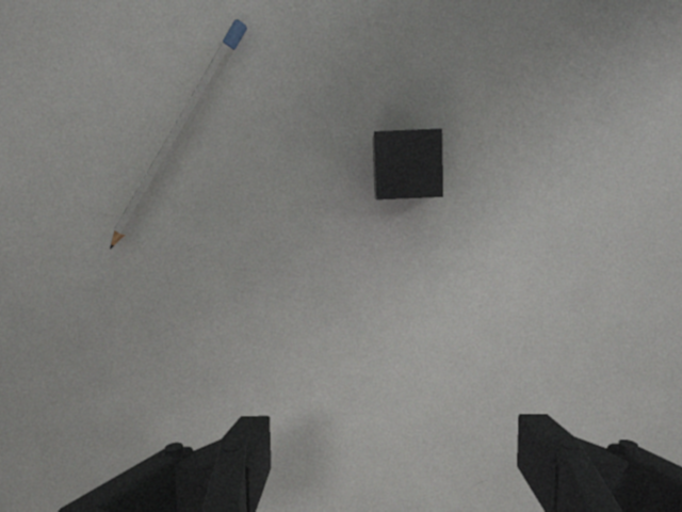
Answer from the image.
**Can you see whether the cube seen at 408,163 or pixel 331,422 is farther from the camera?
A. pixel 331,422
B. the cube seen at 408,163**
A. pixel 331,422

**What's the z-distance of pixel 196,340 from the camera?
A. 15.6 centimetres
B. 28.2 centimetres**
B. 28.2 centimetres

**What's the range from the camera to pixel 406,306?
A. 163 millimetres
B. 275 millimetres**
B. 275 millimetres

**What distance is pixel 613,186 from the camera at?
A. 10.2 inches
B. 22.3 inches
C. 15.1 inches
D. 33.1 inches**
A. 10.2 inches

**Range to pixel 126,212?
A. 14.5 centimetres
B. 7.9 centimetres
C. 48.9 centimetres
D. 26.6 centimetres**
D. 26.6 centimetres

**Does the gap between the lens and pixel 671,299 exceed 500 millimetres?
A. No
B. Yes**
A. No

